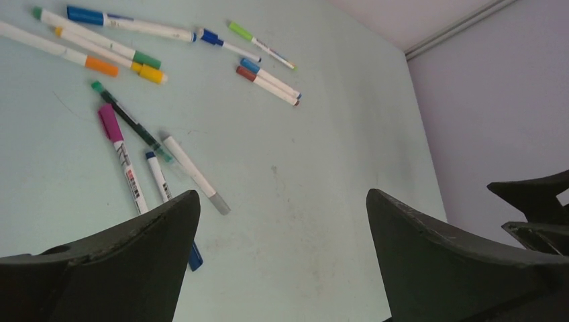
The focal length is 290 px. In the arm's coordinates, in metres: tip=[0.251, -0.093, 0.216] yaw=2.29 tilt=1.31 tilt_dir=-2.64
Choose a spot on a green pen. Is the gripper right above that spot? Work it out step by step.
Green pen: pixel (237, 29)
Where the gripper would land: (154, 232)
Gap right in the picture ~ 0.079 m
Gap up in the picture ~ 0.321 m
Picture right, in the arm's axes = (cos(yaw), sin(yaw)) = (cos(2.29), sin(2.29)) = (-0.659, 0.752)
Picture up, in the arm's axes = (-sin(yaw), cos(yaw)) = (-0.752, -0.659)
Move = gap right * picture right + gap up * picture up = 0.079 * (-0.659, 0.752) + 0.321 * (-0.752, -0.659) = (-0.293, -0.152) m
Target = tip + move = (0.251, -0.093) + (-0.293, -0.152) = (-0.042, -0.245) m
Length of the move = sqrt((-0.293)**2 + (-0.152)**2) = 0.330 m
Lined up (within 0.02 m)? 0.330 >= 0.02, so no
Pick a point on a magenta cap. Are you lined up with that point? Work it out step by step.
Magenta cap: pixel (107, 117)
Where the gripper would land: (154, 232)
Gap right in the picture ~ -0.067 m
Gap up in the picture ~ 0.112 m
Picture right, in the arm's axes = (cos(yaw), sin(yaw)) = (cos(2.29), sin(2.29)) = (-0.659, 0.752)
Picture up, in the arm's axes = (-sin(yaw), cos(yaw)) = (-0.752, -0.659)
Move = gap right * picture right + gap up * picture up = -0.067 * (-0.659, 0.752) + 0.112 * (-0.752, -0.659) = (-0.040, -0.124) m
Target = tip + move = (0.251, -0.093) + (-0.040, -0.124) = (0.211, -0.217) m
Length of the move = sqrt((-0.040)**2 + (-0.124)**2) = 0.130 m
Lined up (within 0.02 m)? 0.130 >= 0.02, so no
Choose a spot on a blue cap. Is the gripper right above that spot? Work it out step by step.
Blue cap: pixel (247, 64)
Where the gripper would land: (154, 232)
Gap right in the picture ~ 0.100 m
Gap up in the picture ~ 0.265 m
Picture right, in the arm's axes = (cos(yaw), sin(yaw)) = (cos(2.29), sin(2.29)) = (-0.659, 0.752)
Picture up, in the arm's axes = (-sin(yaw), cos(yaw)) = (-0.752, -0.659)
Move = gap right * picture right + gap up * picture up = 0.100 * (-0.659, 0.752) + 0.265 * (-0.752, -0.659) = (-0.265, -0.099) m
Target = tip + move = (0.251, -0.093) + (-0.265, -0.099) = (-0.014, -0.192) m
Length of the move = sqrt((-0.265)**2 + (-0.099)**2) = 0.283 m
Lined up (within 0.02 m)? 0.283 >= 0.02, so no
